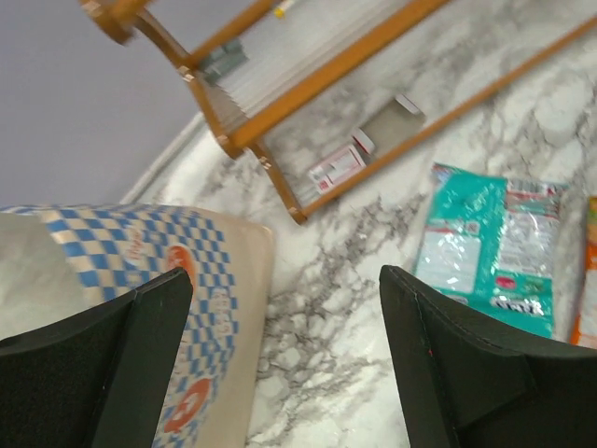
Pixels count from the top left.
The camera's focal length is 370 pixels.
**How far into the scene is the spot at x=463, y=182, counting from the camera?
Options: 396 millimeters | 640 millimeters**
396 millimeters

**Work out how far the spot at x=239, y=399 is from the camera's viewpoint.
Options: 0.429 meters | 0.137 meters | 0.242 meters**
0.429 meters

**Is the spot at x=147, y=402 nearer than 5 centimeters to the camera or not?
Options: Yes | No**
No

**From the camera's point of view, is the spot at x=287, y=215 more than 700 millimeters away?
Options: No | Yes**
No

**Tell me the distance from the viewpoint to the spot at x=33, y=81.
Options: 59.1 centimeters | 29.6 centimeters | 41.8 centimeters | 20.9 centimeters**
41.8 centimeters

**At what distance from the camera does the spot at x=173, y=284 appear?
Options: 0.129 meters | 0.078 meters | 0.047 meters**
0.129 meters

